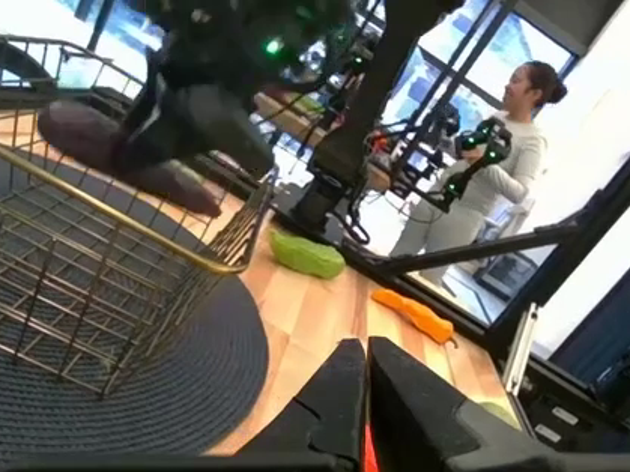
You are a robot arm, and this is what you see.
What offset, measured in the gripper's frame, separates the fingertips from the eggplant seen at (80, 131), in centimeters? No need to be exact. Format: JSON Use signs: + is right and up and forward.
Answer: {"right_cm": -17, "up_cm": 4, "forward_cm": 24}
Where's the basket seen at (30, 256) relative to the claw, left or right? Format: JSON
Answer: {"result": "left"}
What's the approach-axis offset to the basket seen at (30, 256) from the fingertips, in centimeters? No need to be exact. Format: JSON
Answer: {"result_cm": 25}
